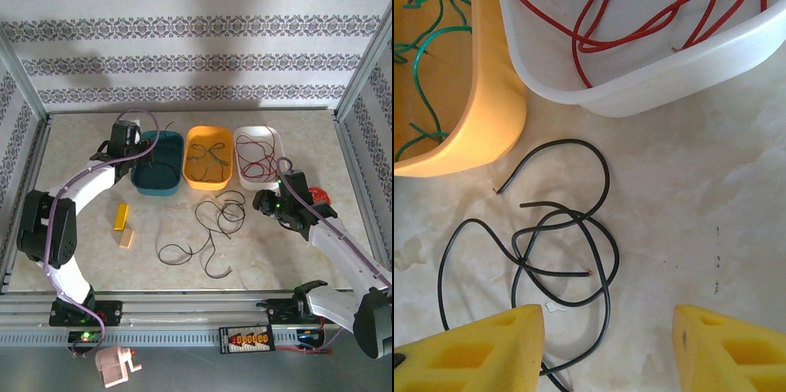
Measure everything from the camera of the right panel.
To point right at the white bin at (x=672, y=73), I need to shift 3.1 cm to the right and 6.0 cm up.
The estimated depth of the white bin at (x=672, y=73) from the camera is 15.2 cm.
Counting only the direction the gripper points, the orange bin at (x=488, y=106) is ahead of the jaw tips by 13.5 cm.
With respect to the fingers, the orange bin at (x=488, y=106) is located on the left.
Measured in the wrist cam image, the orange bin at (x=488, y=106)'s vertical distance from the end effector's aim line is 3.8 cm up.
